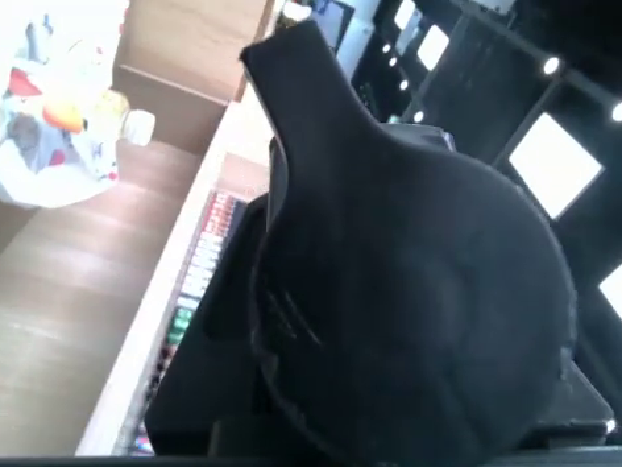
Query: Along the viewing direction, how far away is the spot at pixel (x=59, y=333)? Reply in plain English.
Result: The camera is 55.7 cm from the spot at pixel (x=59, y=333).
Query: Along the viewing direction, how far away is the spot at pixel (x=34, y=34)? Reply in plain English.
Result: I'd say 48.6 cm.
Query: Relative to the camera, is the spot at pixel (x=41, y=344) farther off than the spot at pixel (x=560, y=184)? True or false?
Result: False
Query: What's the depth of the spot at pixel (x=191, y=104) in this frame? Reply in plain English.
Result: About 92.3 cm.
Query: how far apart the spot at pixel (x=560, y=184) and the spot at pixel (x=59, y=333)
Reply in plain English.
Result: Roughly 284.2 cm in a straight line.
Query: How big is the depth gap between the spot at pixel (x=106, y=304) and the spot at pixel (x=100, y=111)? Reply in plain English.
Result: Roughly 14.9 cm farther from the camera.
